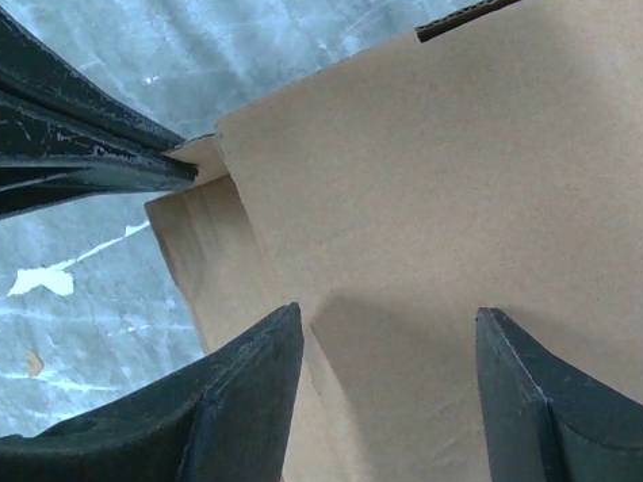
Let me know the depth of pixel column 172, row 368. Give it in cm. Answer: about 25 centimeters
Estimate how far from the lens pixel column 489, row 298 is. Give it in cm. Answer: about 14 centimeters
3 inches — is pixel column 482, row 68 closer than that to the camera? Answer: no
